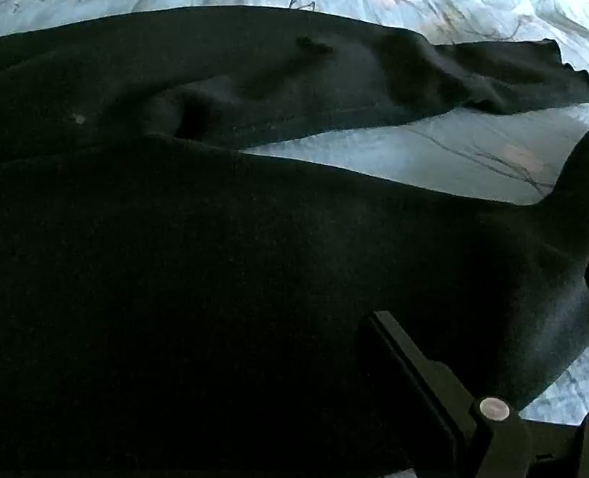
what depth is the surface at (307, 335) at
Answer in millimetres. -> about 174 millimetres
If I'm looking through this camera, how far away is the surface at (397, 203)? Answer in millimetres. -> about 227 millimetres
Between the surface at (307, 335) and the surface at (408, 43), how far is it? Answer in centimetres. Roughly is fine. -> about 29 centimetres
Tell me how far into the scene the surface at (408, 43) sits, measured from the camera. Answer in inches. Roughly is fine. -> about 14 inches
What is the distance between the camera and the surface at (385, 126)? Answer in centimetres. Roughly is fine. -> about 29 centimetres
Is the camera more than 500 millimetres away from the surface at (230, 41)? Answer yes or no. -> no
